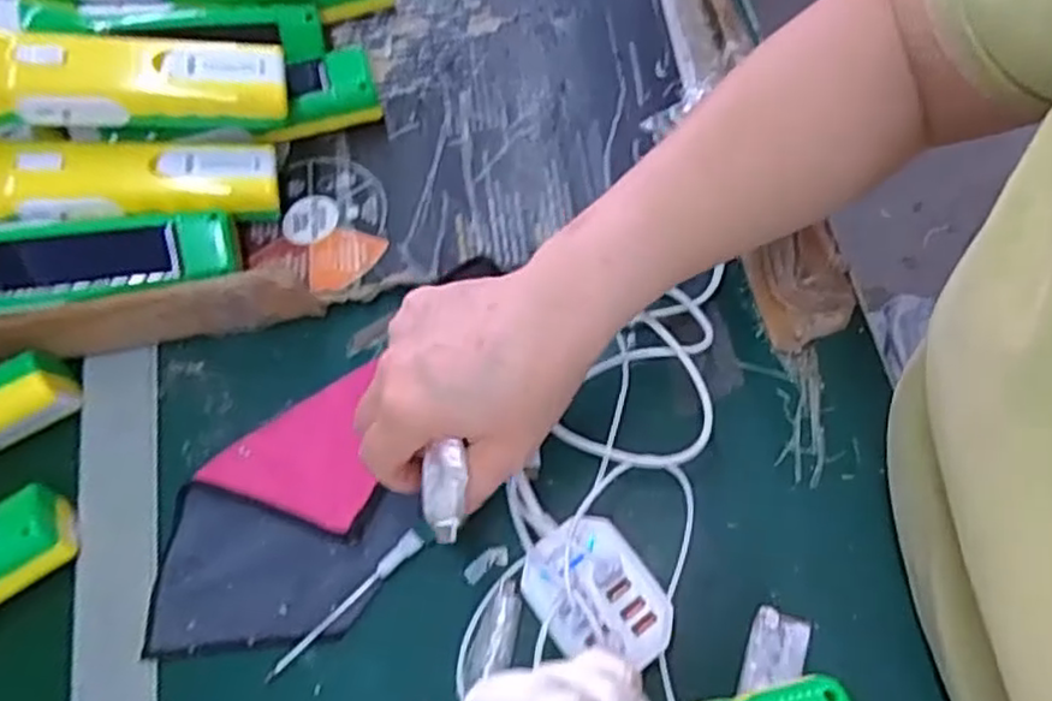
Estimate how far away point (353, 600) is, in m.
0.390
